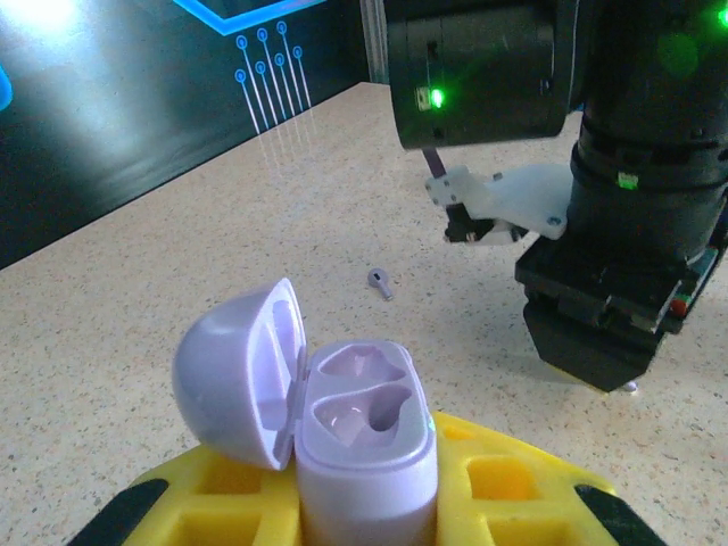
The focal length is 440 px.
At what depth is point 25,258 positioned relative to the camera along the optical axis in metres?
0.491

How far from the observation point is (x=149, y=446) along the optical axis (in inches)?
11.27

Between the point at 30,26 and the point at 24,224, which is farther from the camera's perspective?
the point at 24,224

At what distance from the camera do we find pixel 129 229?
50.8 centimetres

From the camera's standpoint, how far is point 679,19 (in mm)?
127

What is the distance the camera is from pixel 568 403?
0.876ft

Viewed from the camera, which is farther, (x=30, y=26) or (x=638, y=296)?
(x=30, y=26)

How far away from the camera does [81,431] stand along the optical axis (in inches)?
11.90

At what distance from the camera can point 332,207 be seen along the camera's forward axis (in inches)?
18.87

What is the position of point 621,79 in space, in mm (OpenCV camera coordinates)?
(86, -65, 147)

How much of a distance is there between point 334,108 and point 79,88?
0.355m

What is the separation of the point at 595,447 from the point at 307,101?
0.649 meters

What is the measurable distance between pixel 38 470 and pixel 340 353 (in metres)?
0.307

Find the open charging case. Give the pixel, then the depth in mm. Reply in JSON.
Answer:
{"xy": [366, 466], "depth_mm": 54}

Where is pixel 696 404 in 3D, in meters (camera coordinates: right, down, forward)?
(0.194, 0.077, 0.255)

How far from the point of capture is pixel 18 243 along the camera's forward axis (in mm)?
487

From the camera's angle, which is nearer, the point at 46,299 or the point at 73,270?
the point at 46,299

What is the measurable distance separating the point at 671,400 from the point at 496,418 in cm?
10.2
